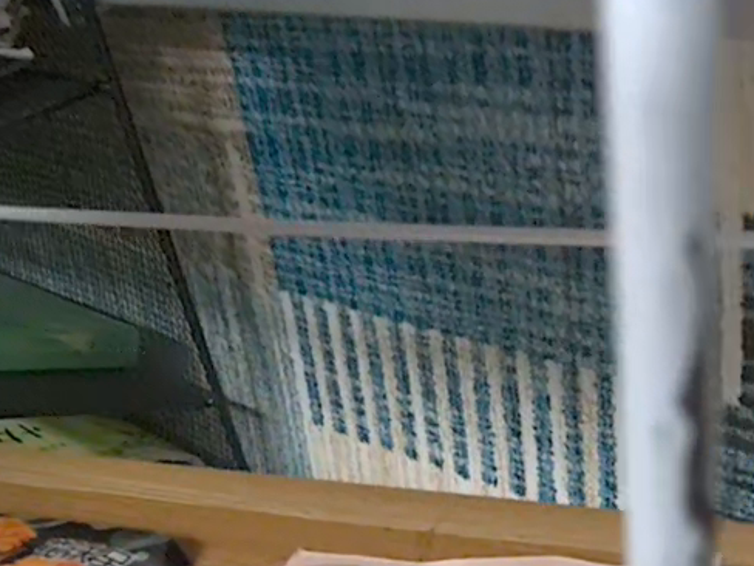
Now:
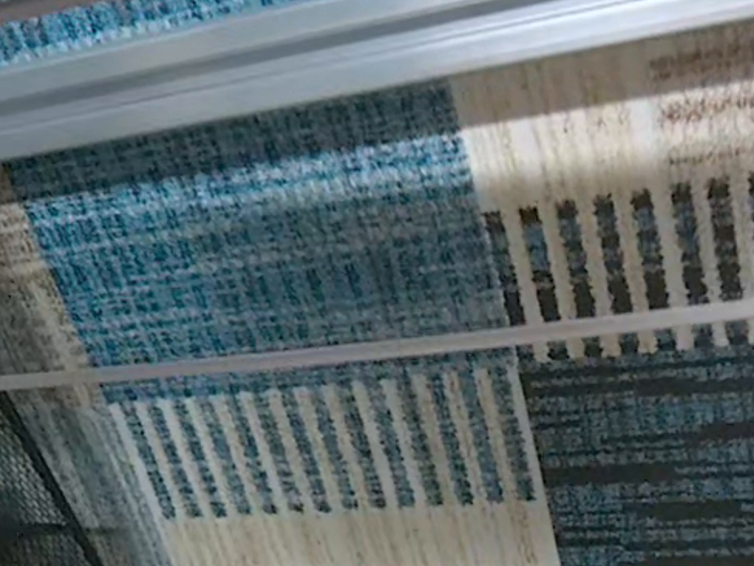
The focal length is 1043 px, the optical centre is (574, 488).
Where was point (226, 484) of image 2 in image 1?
[374, 412]
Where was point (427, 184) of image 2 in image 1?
hidden
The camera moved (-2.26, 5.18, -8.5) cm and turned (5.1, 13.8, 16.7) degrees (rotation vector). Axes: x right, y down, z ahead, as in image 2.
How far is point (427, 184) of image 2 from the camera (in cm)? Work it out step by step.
In image 1: hidden, so can't triangulate
Depth by eye ≈ 41.1 cm
